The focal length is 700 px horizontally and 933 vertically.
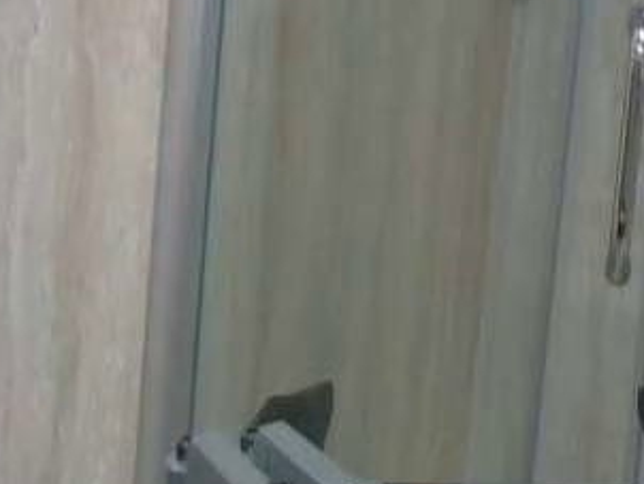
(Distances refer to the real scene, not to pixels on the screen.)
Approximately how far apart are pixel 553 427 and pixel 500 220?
0.434 ft

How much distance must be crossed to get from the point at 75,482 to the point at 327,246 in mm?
267

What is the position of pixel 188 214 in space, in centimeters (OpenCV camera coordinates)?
(-12.4, -2.1, 71.0)

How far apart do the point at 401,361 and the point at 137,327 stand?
0.816 ft

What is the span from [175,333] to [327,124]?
0.717 ft

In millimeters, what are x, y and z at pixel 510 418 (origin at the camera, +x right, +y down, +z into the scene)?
(157, 110, 563)

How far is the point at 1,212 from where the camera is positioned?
57.5 cm

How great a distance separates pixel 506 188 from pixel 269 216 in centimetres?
24.6

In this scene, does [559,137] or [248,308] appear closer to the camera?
[559,137]

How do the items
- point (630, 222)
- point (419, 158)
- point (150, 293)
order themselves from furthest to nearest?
1. point (150, 293)
2. point (419, 158)
3. point (630, 222)

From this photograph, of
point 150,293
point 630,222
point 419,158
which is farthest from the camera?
point 150,293

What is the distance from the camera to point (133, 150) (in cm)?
65.5

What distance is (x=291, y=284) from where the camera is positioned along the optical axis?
0.690 metres

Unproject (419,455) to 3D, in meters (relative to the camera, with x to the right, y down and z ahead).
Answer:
(0.088, 0.141, 0.618)

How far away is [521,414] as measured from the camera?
55.7 cm

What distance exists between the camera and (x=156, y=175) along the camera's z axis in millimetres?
680

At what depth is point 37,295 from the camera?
2.002ft

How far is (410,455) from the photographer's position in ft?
2.042

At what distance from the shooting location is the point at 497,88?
21.97 inches

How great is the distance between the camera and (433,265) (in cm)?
60.0

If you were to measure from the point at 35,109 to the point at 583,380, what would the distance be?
45.3cm

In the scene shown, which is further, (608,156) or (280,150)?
(280,150)
